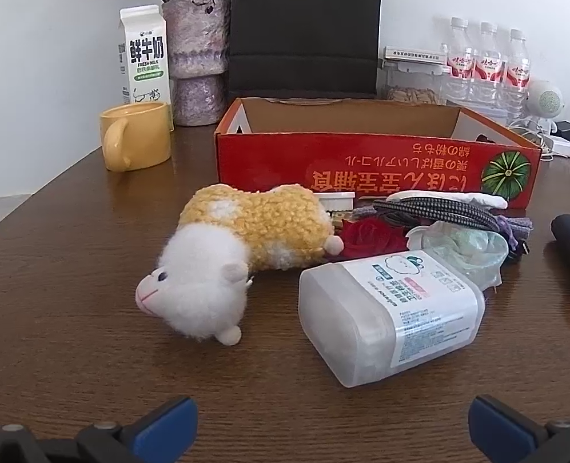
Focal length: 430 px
When the dark wooden table at (51, 312) and the point at (466, 299) are compared by distance to the camera, the closer is the point at (466, 299).
Measured from the camera, the point at (208, 285) is 8.7 in away.
The estimated depth of the red cardboard box at (377, 164) from the camera is 15.4 in.
From where the picture was taken, the plush sheep at (234, 250) is about 9.6 in away.
The range from the camera to the point at (341, 206) is 14.5 in.
The distance between the lens and the point at (222, 151) is 15.1 in.
Relative to the camera, the point at (531, 42) sits at a depth of 28.4 in.
The range from the camera to the point at (500, 131) is 18.4 in.
